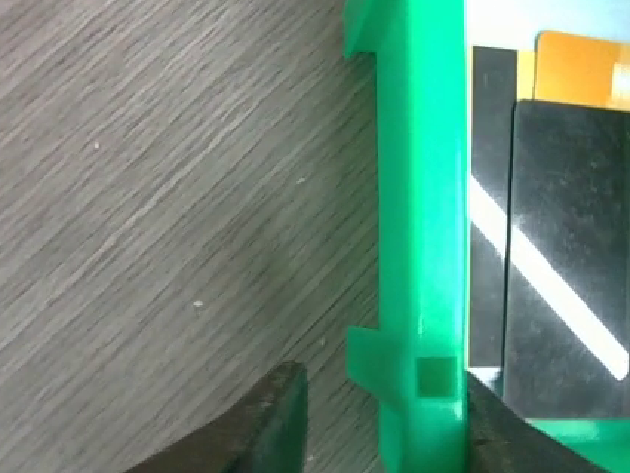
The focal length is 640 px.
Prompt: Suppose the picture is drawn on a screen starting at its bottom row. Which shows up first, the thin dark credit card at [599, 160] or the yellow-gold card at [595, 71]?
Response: the thin dark credit card

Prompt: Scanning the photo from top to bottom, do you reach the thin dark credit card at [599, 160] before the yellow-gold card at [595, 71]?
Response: no

